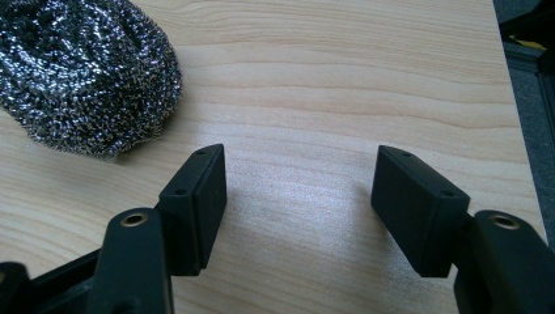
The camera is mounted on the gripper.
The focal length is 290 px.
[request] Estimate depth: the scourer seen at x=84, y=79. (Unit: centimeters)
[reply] 8.5 centimeters from the camera.
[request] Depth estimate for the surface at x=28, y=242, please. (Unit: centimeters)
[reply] Looks like 9.9 centimeters.
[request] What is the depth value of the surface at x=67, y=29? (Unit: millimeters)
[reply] 89 millimeters from the camera.
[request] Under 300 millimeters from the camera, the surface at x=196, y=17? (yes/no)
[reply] yes
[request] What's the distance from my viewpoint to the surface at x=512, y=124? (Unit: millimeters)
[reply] I'd estimate 125 millimeters.
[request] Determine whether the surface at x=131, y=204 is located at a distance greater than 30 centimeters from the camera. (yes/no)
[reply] no
